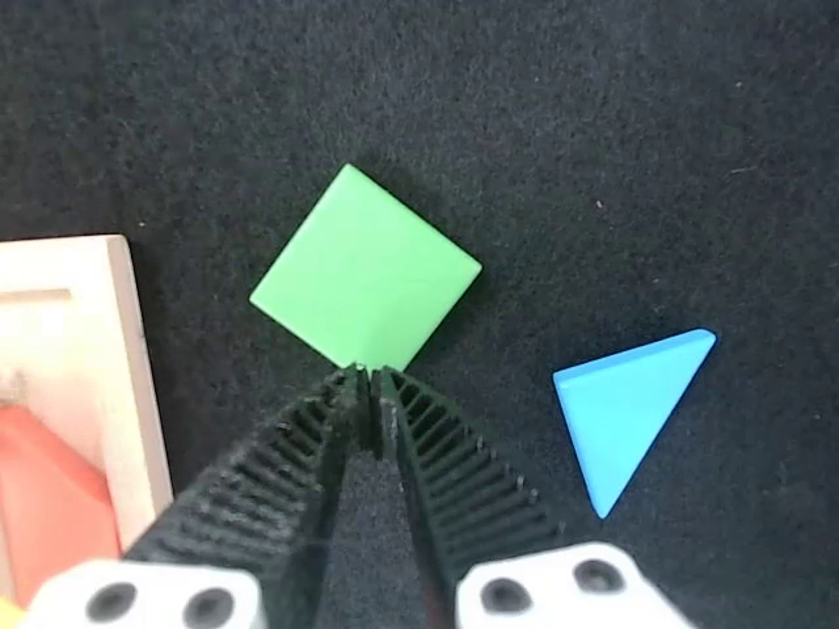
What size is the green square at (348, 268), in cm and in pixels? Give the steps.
True size ≈ 3.5 cm
Edge pixels: (297, 231), (433, 330)
Size in pixels = √((433 - 297)² + (330 - 231)²) = 168 px
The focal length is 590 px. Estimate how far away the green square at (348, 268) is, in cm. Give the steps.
Distance = focal length × true size / size in pixels = 590 × 3.5 / 168 = 12.3 cm
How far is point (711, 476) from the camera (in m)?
0.138
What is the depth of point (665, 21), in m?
0.121
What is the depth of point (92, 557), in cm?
13.8
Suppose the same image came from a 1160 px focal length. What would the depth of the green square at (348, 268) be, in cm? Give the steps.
Distance = focal length × true size / size in pixels = 1160 × 3.5 / 168 = 24.2 cm
